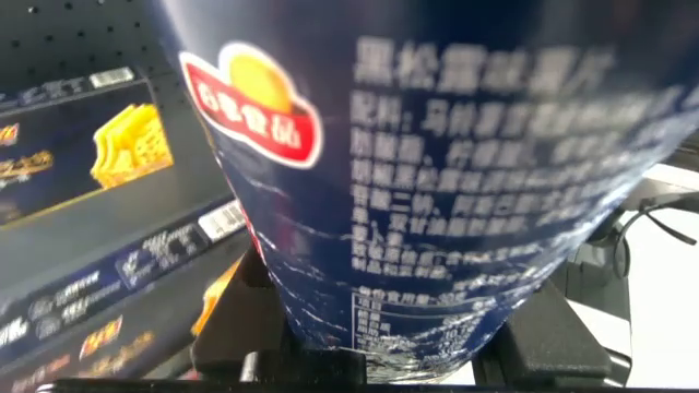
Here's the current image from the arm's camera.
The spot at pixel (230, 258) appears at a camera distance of 0.24 metres.
